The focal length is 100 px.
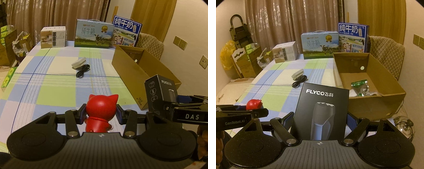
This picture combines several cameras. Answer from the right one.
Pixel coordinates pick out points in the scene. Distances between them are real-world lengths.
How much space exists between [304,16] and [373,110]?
162.7cm

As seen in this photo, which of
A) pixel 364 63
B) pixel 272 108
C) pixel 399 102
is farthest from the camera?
pixel 364 63

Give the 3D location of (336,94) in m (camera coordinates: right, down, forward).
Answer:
(0.025, 0.006, 0.138)

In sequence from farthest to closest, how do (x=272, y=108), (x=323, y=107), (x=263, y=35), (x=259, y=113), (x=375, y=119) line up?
(x=263, y=35), (x=272, y=108), (x=375, y=119), (x=259, y=113), (x=323, y=107)

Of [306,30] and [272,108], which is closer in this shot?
[272,108]

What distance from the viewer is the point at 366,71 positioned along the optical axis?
0.537m

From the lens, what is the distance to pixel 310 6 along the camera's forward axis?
1.114m

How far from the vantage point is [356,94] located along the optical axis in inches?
14.41

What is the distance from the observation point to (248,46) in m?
1.145

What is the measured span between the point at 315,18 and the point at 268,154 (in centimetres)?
170.4

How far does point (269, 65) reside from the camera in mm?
739

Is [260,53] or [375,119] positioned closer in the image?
[375,119]

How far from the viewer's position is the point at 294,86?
48.3cm

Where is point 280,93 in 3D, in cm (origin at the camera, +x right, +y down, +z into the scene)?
(-19.8, 1.7, 46.2)

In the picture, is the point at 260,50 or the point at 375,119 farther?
the point at 260,50

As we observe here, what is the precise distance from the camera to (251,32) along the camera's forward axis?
4.575 feet

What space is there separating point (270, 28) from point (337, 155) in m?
1.966

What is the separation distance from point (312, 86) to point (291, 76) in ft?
1.496

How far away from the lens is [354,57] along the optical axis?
1.569 ft

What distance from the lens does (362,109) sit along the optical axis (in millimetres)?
253

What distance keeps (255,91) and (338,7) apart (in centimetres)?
152.3

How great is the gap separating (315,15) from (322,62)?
3.753 feet

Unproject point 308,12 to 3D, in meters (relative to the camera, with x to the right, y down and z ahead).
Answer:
(-0.173, -1.229, 1.178)
